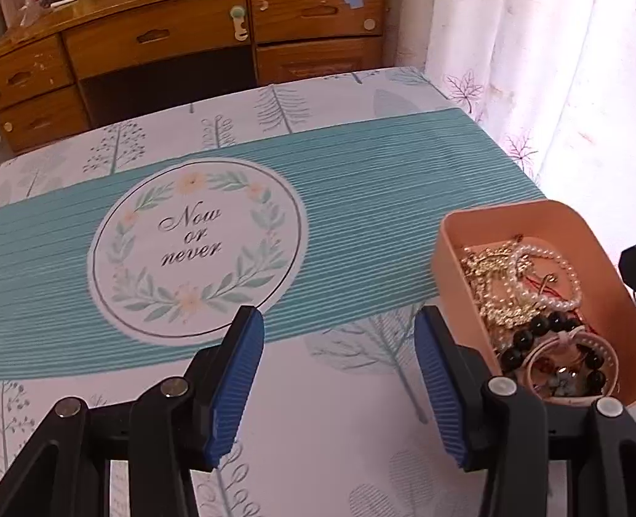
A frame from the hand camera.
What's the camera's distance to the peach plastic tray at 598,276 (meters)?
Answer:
approx. 0.236 m
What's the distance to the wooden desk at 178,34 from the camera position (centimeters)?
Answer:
approx. 76.2 cm
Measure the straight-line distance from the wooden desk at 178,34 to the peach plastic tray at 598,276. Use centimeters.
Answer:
approx. 95.6 cm
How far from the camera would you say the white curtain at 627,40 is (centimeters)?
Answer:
approx. 23.0 cm
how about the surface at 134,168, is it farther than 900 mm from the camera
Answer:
no
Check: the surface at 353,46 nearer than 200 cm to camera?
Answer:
yes
